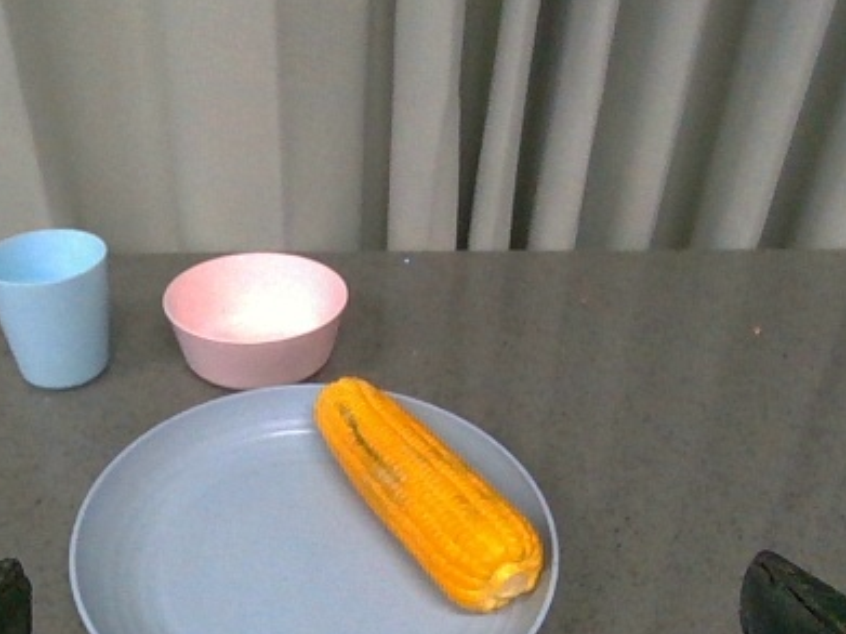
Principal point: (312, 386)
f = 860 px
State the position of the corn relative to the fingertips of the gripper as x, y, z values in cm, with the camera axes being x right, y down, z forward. (6.0, 4.4, 27.6)
